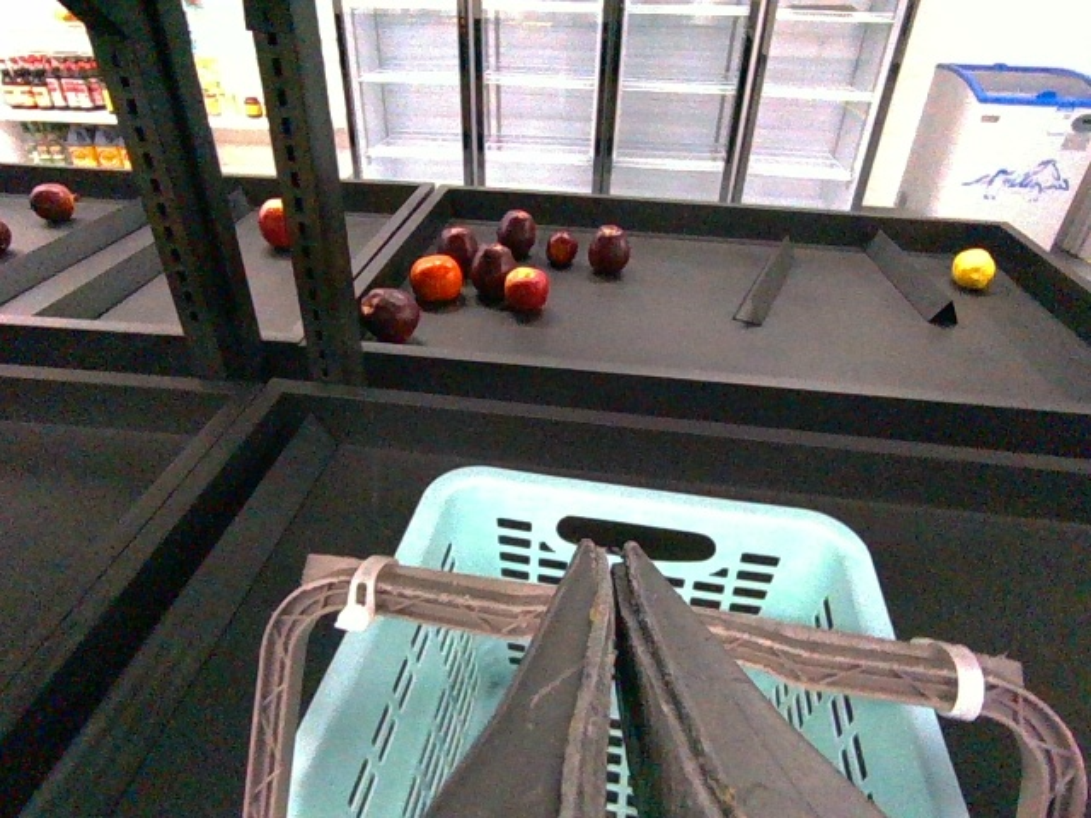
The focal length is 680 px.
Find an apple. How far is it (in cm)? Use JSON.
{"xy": [524, 285], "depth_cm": 110.2}
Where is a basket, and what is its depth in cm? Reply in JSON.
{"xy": [406, 694], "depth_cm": 38.4}
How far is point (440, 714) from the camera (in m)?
0.443
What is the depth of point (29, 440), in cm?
81.6
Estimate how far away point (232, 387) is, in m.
0.801
